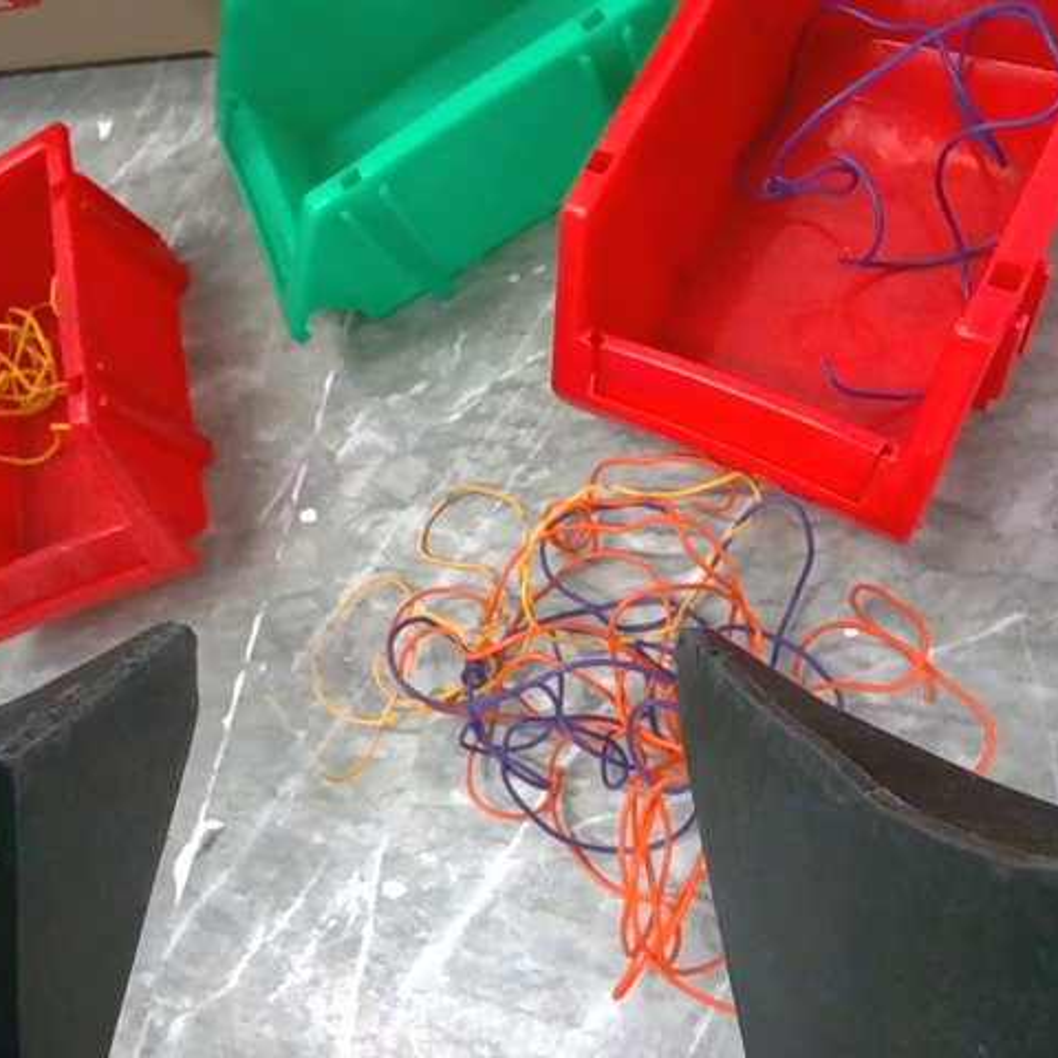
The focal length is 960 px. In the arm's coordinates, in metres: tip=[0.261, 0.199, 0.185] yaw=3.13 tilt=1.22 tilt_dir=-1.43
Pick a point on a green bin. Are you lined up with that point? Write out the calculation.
Green bin: pixel (446, 109)
Where the gripper would land if it went straight down: (672, 741)
Gap right in the image ≈ -0.039 m
Gap up in the image ≈ 0.190 m
Image right, in the arm's axes = (cos(yaw), sin(yaw)) = (cos(3.13), sin(3.13)) = (-1.000, 0.012)
Image up, in the arm's axes = (-sin(yaw), cos(yaw)) = (-0.012, -1.000)
Move = gap right · image right + gap up · image up = -0.039 · (-1.000, 0.012) + 0.190 · (-0.012, -1.000) = (0.037, -0.190) m
Target = tip + move = (0.261, 0.199) + (0.037, -0.190) = (0.298, 0.009) m
Distance to move = √(0.037² + (-0.190)²) = 0.194 m
Lined up (within 0.02 m)? 0.194 ≥ 0.02, so no
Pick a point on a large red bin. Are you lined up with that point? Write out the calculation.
Large red bin: pixel (713, 296)
Where the gripper would land if it went straight down: (672, 741)
Gap right in the image ≈ 0.026 m
Gap up in the image ≈ 0.150 m
Image right, in the arm's axes = (cos(yaw), sin(yaw)) = (cos(3.13), sin(3.13)) = (-1.000, 0.012)
Image up, in the arm's axes = (-sin(yaw), cos(yaw)) = (-0.012, -1.000)
Move = gap right · image right + gap up · image up = 0.026 · (-1.000, 0.012) + 0.150 · (-0.012, -1.000) = (-0.028, -0.150) m
Target = tip + move = (0.261, 0.199) + (-0.028, -0.150) = (0.233, 0.049) m
Distance to move = √((-0.028)² + (-0.150)²) = 0.153 m
Lined up (within 0.02 m)? 0.153 ≥ 0.02, so no
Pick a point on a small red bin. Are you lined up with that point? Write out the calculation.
Small red bin: pixel (5, 534)
Where the gripper would land if it went straight down: (672, 741)
Gap right in the image ≈ -0.286 m
Gap up in the image ≈ 0.099 m
Image right, in the arm's axes = (cos(yaw), sin(yaw)) = (cos(3.13), sin(3.13)) = (-1.000, 0.012)
Image up, in the arm's axes = (-sin(yaw), cos(yaw)) = (-0.012, -1.000)
Move = gap right · image right + gap up · image up = -0.286 · (-1.000, 0.012) + 0.099 · (-0.012, -1.000) = (0.285, -0.102) m
Target = tip + move = (0.261, 0.199) + (0.285, -0.102) = (0.546, 0.097) m
Distance to move = √(0.285² + (-0.102)²) = 0.303 m
Lined up (within 0.02 m)? 0.303 ≥ 0.02, so no
